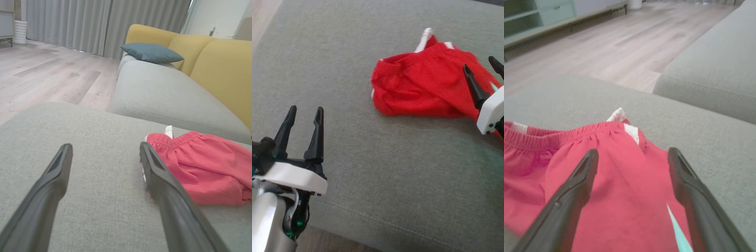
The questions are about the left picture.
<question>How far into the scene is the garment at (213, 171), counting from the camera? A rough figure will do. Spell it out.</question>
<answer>Twenty-six centimetres.</answer>
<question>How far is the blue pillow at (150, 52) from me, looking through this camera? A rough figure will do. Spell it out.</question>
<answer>One hundred sixty-four centimetres.</answer>
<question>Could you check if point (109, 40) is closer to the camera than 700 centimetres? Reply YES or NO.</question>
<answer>YES.</answer>
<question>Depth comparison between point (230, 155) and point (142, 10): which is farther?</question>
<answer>Point (142, 10).</answer>
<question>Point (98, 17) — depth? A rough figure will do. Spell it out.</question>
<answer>Three hundred twenty-five centimetres.</answer>
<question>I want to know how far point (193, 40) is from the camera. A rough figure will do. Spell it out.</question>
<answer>One hundred seventy-nine centimetres.</answer>
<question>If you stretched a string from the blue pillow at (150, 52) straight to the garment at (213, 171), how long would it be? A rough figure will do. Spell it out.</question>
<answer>One hundred fifty-seven centimetres.</answer>
